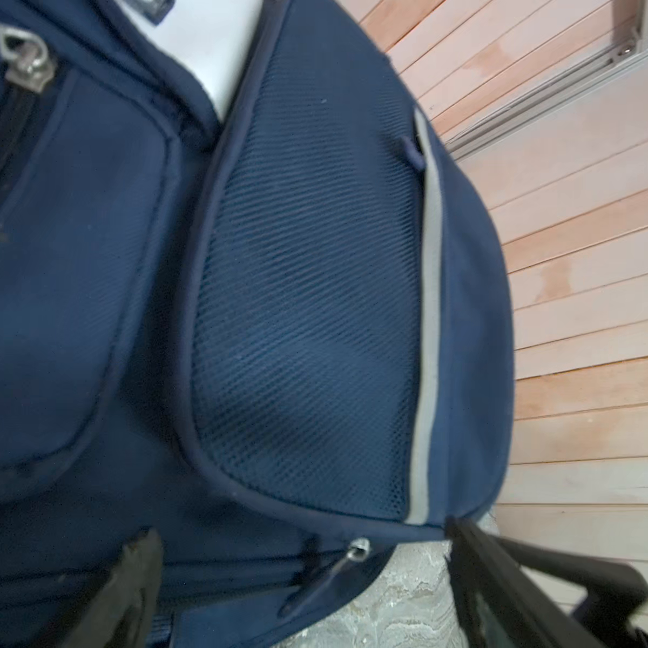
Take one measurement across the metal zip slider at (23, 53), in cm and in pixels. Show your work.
Actual span: about 1.4 cm
Edges: (13, 83), (31, 32)
Span in the image = sqrt((31 - 13)^2 + (83 - 32)^2) = 54 px
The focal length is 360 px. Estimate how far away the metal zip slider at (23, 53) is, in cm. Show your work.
Depth = focal length * actual span / span in the image = 360 * 1.4 / 54 = 9.3 cm
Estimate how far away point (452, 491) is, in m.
0.148
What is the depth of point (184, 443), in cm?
9.3
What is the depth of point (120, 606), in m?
0.072
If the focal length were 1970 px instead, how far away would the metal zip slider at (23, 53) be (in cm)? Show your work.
Depth = focal length * actual span / span in the image = 1970 * 1.4 / 54 = 51.1 cm
